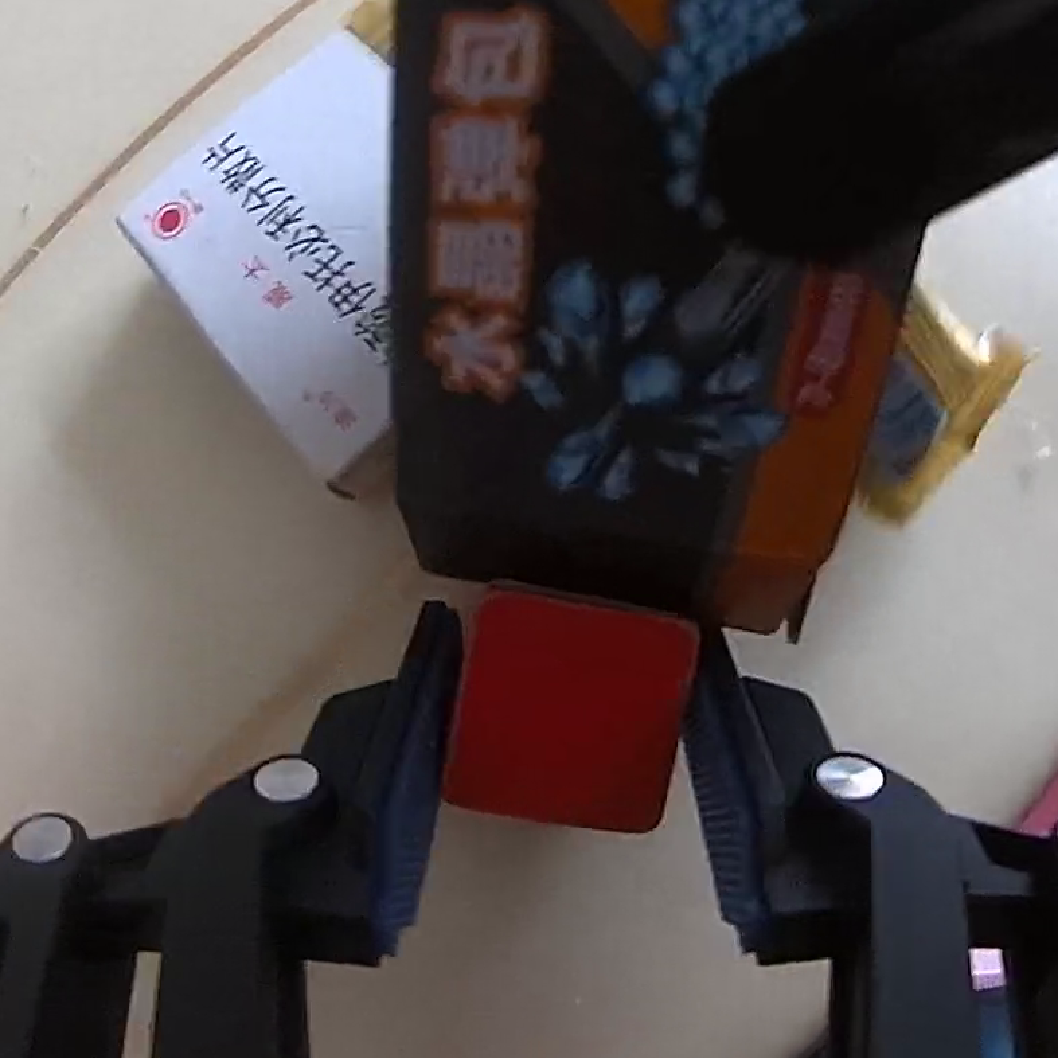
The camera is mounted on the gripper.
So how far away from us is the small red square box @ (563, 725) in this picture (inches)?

3.8 in

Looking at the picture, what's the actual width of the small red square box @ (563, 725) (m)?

0.028 m

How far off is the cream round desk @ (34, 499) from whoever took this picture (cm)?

13.0 cm

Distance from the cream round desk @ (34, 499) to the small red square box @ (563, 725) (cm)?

10.7 cm

